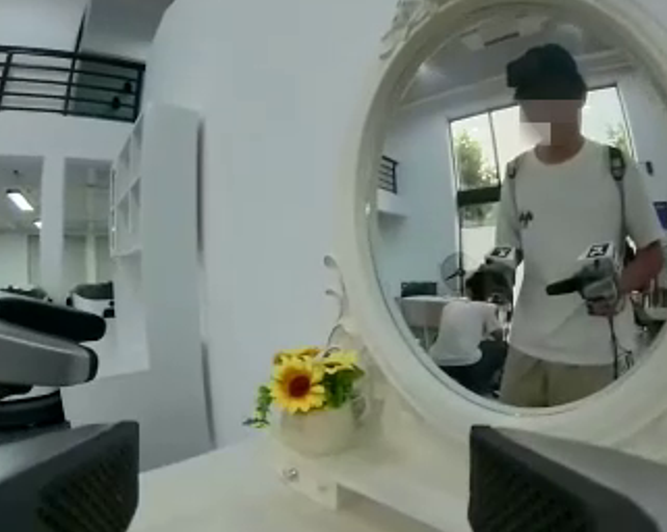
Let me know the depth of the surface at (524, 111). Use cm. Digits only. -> 37.3
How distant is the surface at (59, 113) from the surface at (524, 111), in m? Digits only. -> 4.057
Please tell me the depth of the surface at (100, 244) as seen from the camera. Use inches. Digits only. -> 129.8
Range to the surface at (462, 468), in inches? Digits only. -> 15.2
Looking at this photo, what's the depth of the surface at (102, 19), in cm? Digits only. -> 300.3
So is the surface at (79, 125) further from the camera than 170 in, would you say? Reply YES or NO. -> NO
